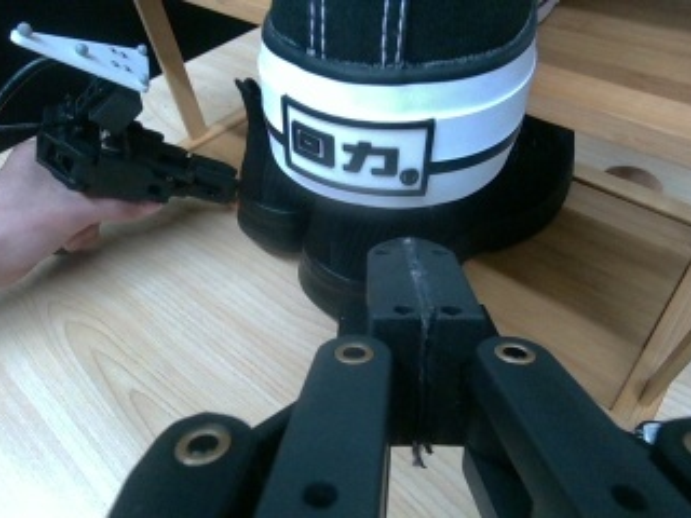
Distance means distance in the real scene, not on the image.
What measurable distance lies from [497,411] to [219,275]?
32.8 centimetres

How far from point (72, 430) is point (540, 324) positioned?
30.7 centimetres

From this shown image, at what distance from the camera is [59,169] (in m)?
0.307

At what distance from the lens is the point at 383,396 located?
0.208 feet

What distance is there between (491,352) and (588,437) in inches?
0.78

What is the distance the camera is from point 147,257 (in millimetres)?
390

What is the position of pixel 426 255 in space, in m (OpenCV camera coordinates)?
(0.019, -0.001, 0.108)

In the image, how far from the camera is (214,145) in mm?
481

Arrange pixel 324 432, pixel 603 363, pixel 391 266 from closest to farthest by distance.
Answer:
1. pixel 324 432
2. pixel 391 266
3. pixel 603 363

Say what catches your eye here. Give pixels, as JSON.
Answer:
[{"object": "black shoes", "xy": [411, 229]}]

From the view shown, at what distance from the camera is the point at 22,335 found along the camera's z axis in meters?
0.347

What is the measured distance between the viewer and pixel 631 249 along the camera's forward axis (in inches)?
13.56

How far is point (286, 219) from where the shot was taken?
0.336m

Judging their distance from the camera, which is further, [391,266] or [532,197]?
[532,197]

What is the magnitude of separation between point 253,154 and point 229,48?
40.2 centimetres

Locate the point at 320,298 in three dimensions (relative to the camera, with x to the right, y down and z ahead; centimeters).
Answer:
(-1.6, 2.6, 31.0)

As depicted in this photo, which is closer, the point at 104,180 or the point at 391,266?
the point at 391,266

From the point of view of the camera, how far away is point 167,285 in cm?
36.8
